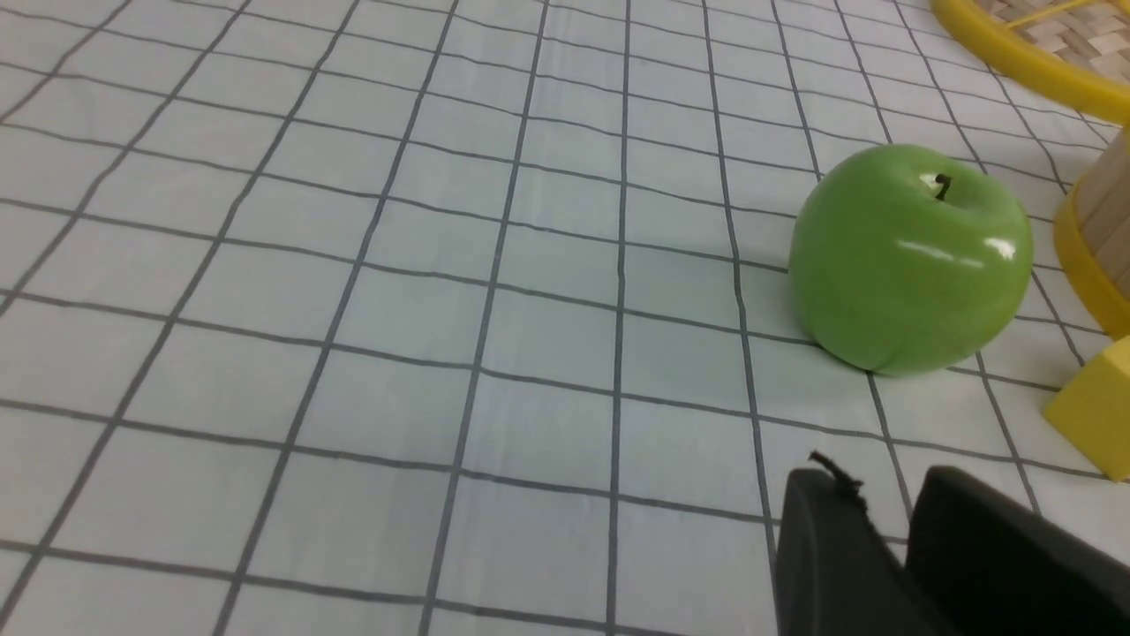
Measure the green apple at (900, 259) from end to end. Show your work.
Physical size ≈ 7.8 cm
Edges: (802, 211), (1013, 316)
Apparent size = √((1013 - 802)² + (316 - 211)²) = 236 px
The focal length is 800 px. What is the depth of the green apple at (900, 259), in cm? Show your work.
Depth = focal length × physical size / apparent size = 800 × 7.8 / 236 = 26.4 cm
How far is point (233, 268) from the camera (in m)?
0.276
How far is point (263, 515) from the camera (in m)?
0.217
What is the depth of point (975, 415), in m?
0.295
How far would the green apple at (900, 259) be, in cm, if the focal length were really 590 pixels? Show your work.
Depth = focal length × physical size / apparent size = 590 × 7.8 / 236 = 19.5 cm
